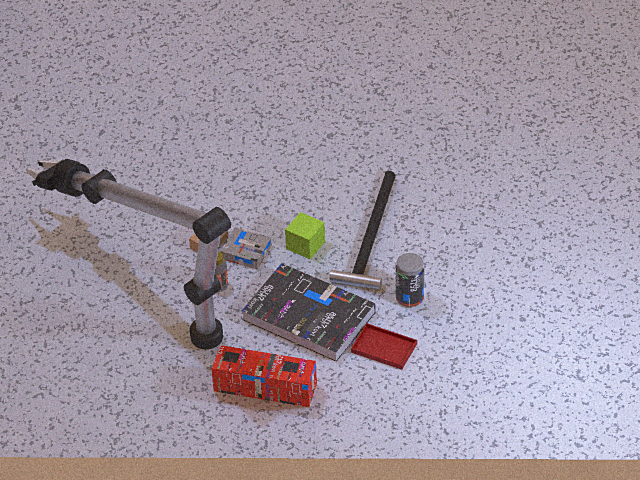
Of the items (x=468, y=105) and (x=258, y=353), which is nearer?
(x=258, y=353)

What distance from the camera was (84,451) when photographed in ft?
16.57

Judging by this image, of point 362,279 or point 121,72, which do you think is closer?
point 362,279

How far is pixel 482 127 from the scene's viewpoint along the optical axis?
567.7 cm

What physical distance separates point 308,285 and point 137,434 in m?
0.51

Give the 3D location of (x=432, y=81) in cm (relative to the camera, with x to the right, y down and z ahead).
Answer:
(26.1, -36.8, 578.9)

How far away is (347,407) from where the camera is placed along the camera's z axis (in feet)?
16.77

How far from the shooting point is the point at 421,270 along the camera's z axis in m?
5.24

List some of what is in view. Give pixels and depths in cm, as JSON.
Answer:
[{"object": "block", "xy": [305, 235], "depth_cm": 537.0}, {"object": "box", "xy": [246, 248], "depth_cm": 539.8}]

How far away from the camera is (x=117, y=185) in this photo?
17.104 feet

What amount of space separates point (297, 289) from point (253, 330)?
132 millimetres

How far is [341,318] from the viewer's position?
5244 millimetres

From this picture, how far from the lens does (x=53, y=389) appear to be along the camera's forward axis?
5169mm

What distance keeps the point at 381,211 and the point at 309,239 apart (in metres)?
0.20

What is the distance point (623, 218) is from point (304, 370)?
0.85 m

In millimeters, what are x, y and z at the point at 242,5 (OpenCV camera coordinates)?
(-186, -564, 5995)

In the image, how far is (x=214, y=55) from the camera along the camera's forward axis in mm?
5873

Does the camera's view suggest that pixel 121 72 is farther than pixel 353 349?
Yes
